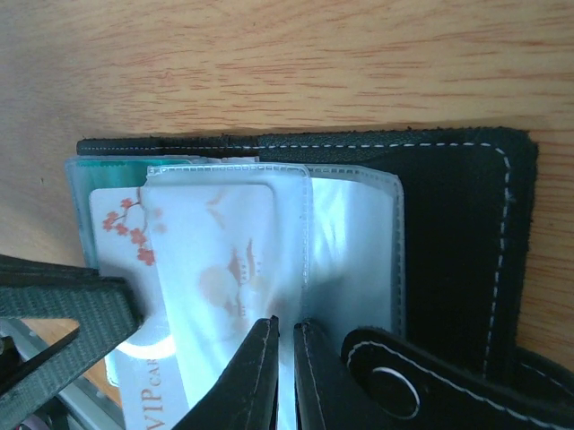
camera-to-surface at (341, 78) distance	7.6 centimeters
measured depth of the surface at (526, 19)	5.5 centimeters
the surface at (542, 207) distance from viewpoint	6.0 centimeters
